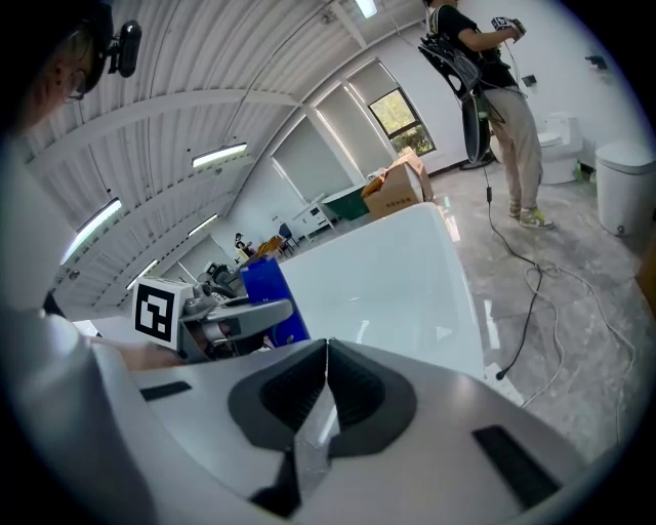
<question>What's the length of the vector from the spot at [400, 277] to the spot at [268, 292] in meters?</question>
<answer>0.720 m</answer>
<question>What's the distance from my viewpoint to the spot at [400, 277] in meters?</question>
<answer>0.760 m</answer>
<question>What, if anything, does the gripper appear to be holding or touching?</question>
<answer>A thin, translucent, plastic-like item</answer>
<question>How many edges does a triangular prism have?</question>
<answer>A triangular prism has nine edges.</answer>
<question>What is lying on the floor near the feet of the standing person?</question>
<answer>Cables</answer>
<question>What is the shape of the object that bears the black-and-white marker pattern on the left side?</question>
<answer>The object is shaped like a cube.</answer>
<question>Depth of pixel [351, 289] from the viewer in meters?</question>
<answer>1.043 m</answer>
